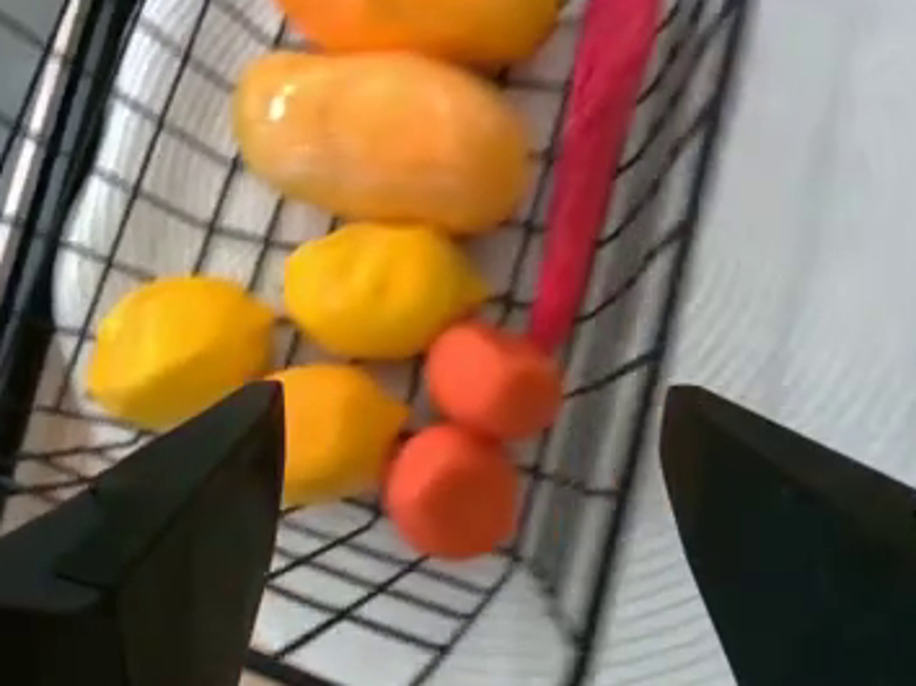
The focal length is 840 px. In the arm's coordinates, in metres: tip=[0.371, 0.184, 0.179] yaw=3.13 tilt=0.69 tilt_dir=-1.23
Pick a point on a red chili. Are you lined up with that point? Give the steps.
Red chili: pixel (624, 3)
Going straight down, the gripper lands at: (602, 489)
Error right in the image ≈ 0.021 m
Error up in the image ≈ 0.174 m
Image right, in the arm's axes = (cos(yaw), sin(yaw)) = (cos(3.13), sin(3.13)) = (-1.000, 0.012)
Image up, in the arm's axes = (-sin(yaw), cos(yaw)) = (-0.012, -1.000)
Move = error right * image right + error up * image up = 0.021 * (-1.000, 0.012) + 0.174 * (-0.012, -1.000) = (-0.023, -0.174) m
Target = tip + move = (0.371, 0.184) + (-0.023, -0.174) = (0.348, 0.010) m
Length of the move = sqrt((-0.023)^2 + (-0.174)^2) = 0.176 m
Lined up (within 0.02 m)? 0.176 >= 0.02, so no
